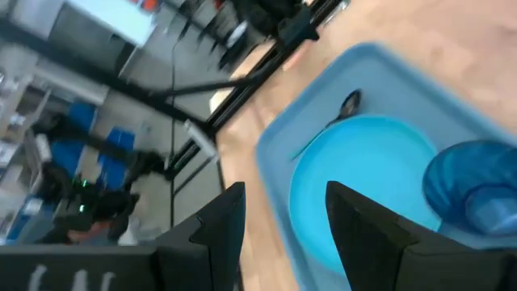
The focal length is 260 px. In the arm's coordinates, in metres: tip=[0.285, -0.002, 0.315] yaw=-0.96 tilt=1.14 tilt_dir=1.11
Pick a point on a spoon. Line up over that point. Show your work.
Spoon: at (349, 108)
Spot straight below the gripper: (469, 268)
Offset right in the image: about -0.084 m
Offset up in the image: about 0.276 m
Image right, in the arm's axes = (cos(yaw), sin(yaw)) = (cos(-0.96), sin(-0.96)) = (0.574, -0.819)
Image up, in the arm's axes = (-sin(yaw), cos(yaw)) = (0.819, 0.574)
Move = offset right * image right + offset up * image up = -0.084 * (0.574, -0.819) + 0.276 * (0.819, 0.574) = (0.178, 0.227) m
Target = tip + move = (0.285, -0.002) + (0.178, 0.227) = (0.463, 0.225) m
Length of the move = sqrt(0.178^2 + 0.227^2) = 0.288 m
Already lined up (within 0.02 m)? 0.288 >= 0.02, so no
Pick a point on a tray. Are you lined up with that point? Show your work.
Tray: at (402, 96)
Spot straight below the gripper: (469, 268)
Offset right in the image: about 0.001 m
Offset up in the image: about 0.262 m
Image right, in the arm's axes = (cos(yaw), sin(yaw)) = (cos(-0.96), sin(-0.96)) = (0.574, -0.819)
Image up, in the arm's axes = (-sin(yaw), cos(yaw)) = (0.819, 0.574)
Move = offset right * image right + offset up * image up = 0.001 * (0.574, -0.819) + 0.262 * (0.819, 0.574) = (0.215, 0.150) m
Target = tip + move = (0.285, -0.002) + (0.215, 0.150) = (0.500, 0.148) m
Length of the move = sqrt(0.215^2 + 0.150^2) = 0.262 m
Lined up (within 0.02 m)? 0.262 >= 0.02, so no
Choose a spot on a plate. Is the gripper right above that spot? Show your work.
Plate: at (372, 153)
Spot straight below the gripper: (469, 268)
Offset right in the image: about -0.068 m
Offset up in the image: about 0.180 m
Image right, in the arm's axes = (cos(yaw), sin(yaw)) = (cos(-0.96), sin(-0.96)) = (0.574, -0.819)
Image up, in the arm's axes = (-sin(yaw), cos(yaw)) = (0.819, 0.574)
Move = offset right * image right + offset up * image up = -0.068 * (0.574, -0.819) + 0.180 * (0.819, 0.574) = (0.108, 0.159) m
Target = tip + move = (0.285, -0.002) + (0.108, 0.159) = (0.393, 0.157) m
Length of the move = sqrt(0.108^2 + 0.159^2) = 0.192 m
Lined up (within 0.02 m)? 0.192 >= 0.02, so no
